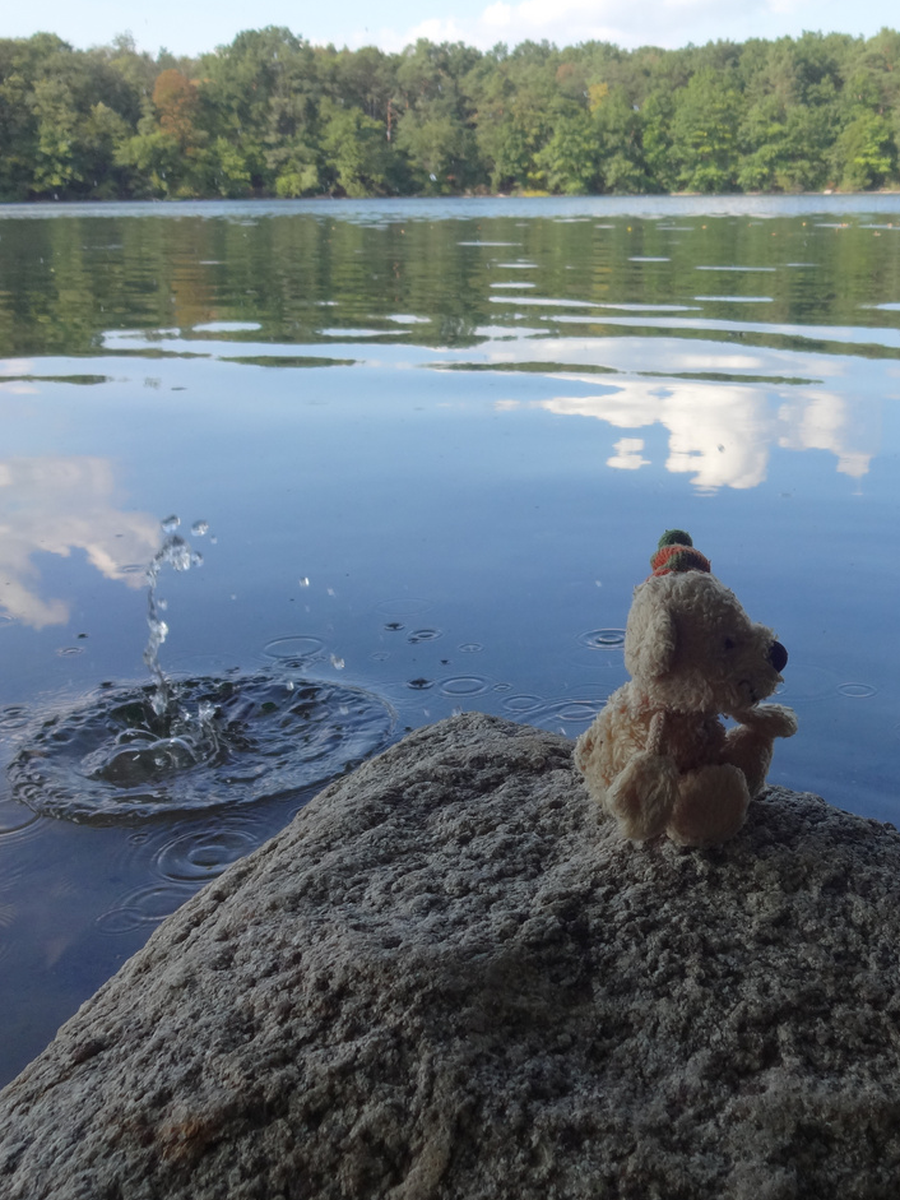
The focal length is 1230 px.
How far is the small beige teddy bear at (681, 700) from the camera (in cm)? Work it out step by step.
Edge pixels: (729, 588), (633, 840)
Actual span ≈ 8.1 cm
Span in pixels = √((729 − 633)² + (840 − 588)²) = 270 px
Depth = focal length × actual span ÷ span in pixels = 1230 × 8.1 ÷ 270 = 36.9 cm
